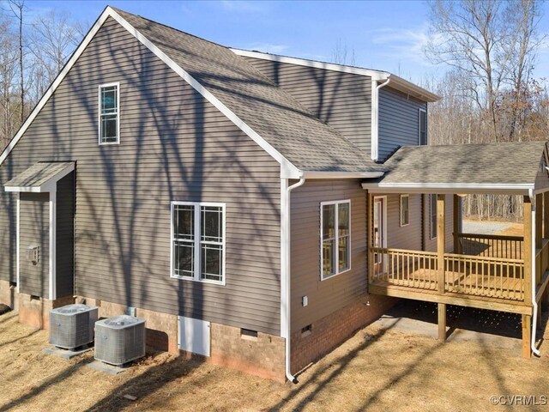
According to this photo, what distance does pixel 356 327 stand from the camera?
1124 centimetres

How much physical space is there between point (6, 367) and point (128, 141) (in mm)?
5554

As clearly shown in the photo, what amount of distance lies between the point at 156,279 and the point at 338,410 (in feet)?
16.3

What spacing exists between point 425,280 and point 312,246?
440 centimetres

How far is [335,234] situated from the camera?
33.4 feet

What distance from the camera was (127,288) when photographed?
428 inches

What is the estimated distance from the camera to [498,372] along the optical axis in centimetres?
888

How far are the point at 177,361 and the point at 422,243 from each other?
9.39m

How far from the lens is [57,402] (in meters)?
8.05

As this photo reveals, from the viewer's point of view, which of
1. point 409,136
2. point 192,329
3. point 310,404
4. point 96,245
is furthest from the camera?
point 409,136

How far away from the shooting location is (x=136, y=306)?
10711 mm

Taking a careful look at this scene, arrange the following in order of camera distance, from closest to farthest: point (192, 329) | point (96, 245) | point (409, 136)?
point (192, 329) < point (96, 245) < point (409, 136)

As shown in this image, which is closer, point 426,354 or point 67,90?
point 426,354

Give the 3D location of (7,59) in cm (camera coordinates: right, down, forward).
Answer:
(-1609, -880, 2730)

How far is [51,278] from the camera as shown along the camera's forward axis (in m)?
11.4

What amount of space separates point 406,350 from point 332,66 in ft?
25.0

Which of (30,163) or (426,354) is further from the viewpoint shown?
(30,163)

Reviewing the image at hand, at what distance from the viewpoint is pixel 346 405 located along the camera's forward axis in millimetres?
7672

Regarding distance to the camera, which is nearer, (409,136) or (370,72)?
(370,72)

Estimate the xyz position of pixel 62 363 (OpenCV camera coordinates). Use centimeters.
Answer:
(-453, 335, 966)

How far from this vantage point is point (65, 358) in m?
9.86

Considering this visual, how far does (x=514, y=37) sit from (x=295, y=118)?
2847cm

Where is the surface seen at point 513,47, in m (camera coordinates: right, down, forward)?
(17.14, -11.35, 32.53)
